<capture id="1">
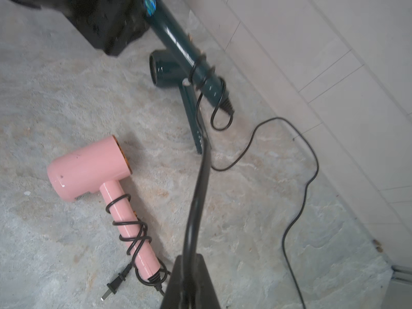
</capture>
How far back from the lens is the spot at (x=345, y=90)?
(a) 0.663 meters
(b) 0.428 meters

(b) 0.428 meters

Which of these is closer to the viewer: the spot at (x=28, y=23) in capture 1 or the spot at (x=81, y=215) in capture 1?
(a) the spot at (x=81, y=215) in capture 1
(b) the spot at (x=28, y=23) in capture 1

(a) the spot at (x=81, y=215) in capture 1

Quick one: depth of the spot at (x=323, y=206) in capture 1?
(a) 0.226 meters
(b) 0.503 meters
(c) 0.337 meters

(b) 0.503 meters

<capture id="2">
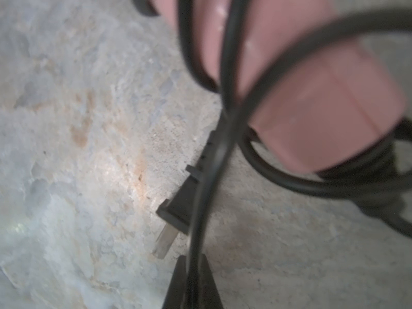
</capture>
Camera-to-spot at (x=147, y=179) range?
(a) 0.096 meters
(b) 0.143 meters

(a) 0.096 meters

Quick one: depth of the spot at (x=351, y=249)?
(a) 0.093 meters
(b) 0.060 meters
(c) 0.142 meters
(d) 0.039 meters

(a) 0.093 meters

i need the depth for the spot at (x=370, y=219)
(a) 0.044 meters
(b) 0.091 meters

(b) 0.091 meters

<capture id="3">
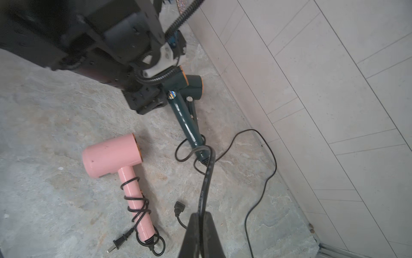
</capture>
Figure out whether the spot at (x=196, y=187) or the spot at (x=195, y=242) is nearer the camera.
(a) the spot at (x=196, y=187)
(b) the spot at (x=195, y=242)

(b) the spot at (x=195, y=242)

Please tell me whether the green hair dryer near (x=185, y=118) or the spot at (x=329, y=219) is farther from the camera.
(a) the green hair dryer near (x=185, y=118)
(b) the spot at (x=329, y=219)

(b) the spot at (x=329, y=219)

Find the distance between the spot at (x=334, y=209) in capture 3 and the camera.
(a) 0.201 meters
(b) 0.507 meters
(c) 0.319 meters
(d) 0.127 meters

(b) 0.507 meters

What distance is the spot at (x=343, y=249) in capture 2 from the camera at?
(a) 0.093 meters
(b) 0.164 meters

(a) 0.093 meters

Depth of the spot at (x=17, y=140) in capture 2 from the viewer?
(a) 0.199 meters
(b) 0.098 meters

(b) 0.098 meters

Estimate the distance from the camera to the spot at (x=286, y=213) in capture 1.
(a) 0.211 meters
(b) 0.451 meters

(b) 0.451 meters

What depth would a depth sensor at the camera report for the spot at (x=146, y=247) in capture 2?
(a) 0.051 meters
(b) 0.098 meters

(b) 0.098 meters

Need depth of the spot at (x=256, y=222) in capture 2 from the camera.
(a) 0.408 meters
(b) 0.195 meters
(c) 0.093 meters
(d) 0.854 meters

(c) 0.093 meters

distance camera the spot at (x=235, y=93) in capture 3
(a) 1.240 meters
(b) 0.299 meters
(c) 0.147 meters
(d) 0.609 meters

(d) 0.609 meters

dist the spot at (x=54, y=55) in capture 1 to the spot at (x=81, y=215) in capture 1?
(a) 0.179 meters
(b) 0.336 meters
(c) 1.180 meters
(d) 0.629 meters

(b) 0.336 meters

